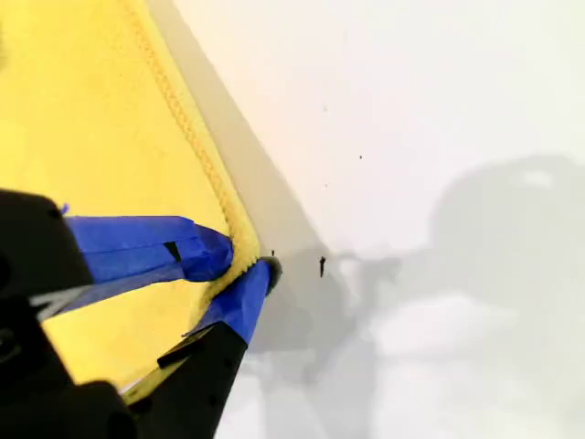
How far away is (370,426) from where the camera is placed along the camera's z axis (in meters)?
0.180

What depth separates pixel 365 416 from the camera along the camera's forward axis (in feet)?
0.594
